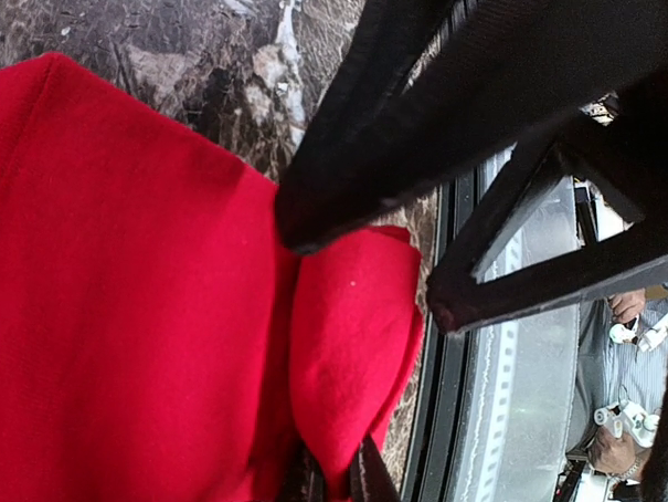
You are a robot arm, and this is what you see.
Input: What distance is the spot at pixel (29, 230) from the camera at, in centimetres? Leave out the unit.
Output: 5.0
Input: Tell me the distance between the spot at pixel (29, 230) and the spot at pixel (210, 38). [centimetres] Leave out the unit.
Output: 6.5
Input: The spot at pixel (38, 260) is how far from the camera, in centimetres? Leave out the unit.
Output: 5.1
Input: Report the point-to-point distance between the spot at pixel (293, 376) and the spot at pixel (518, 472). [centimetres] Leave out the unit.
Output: 28.4
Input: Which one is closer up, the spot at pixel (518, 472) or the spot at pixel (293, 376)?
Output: spot at pixel (293, 376)
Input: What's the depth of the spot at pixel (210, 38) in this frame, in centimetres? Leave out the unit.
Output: 8.4
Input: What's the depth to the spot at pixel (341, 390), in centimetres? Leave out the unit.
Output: 7.9
